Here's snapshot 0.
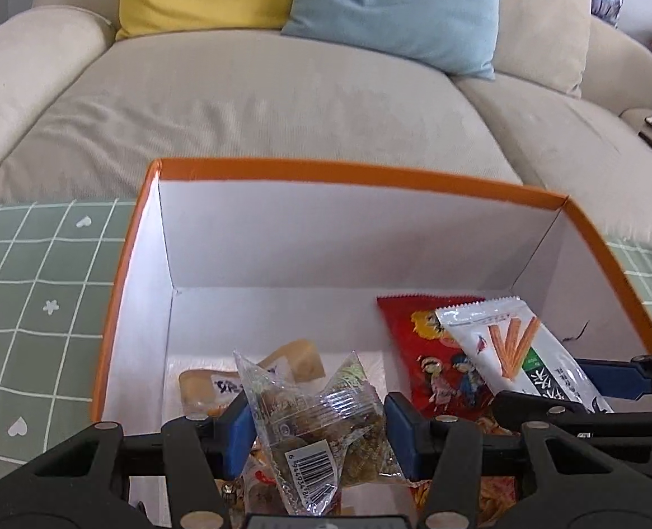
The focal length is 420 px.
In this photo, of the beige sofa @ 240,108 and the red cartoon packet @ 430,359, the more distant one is the beige sofa.
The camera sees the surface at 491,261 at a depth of 12.6in.
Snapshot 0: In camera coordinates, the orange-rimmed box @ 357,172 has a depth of 9.7in.
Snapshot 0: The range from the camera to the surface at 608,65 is 38.7in.
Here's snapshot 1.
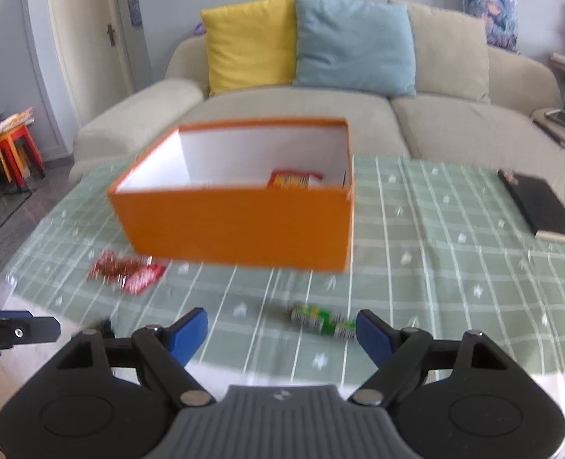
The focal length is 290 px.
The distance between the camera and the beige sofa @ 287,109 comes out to 31.6in.
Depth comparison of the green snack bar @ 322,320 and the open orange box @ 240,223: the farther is the open orange box.
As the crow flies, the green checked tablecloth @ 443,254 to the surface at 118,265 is 17.6in.
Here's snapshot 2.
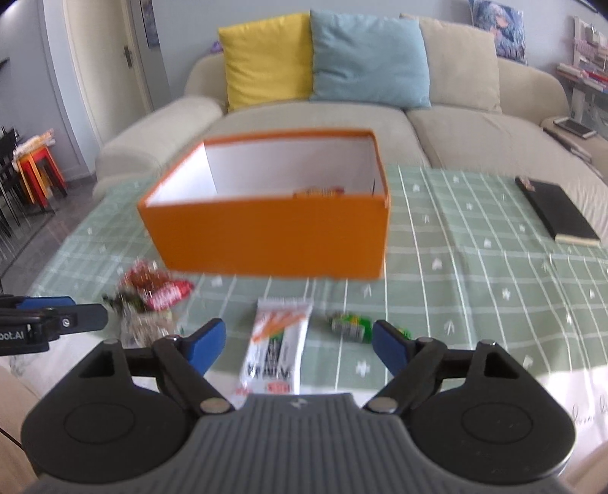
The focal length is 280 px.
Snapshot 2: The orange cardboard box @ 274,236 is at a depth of 12.1in.
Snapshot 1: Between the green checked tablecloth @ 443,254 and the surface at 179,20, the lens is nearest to the green checked tablecloth @ 443,254.
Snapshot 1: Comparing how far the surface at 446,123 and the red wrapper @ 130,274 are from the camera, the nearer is the red wrapper @ 130,274.
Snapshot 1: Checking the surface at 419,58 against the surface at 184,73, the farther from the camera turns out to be the surface at 184,73.
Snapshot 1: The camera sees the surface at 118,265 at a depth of 14.5in.
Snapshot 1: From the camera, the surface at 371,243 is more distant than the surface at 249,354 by 4.2in.
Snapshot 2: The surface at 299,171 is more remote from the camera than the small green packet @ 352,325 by 8.1in.
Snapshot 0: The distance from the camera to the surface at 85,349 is 9.9in.
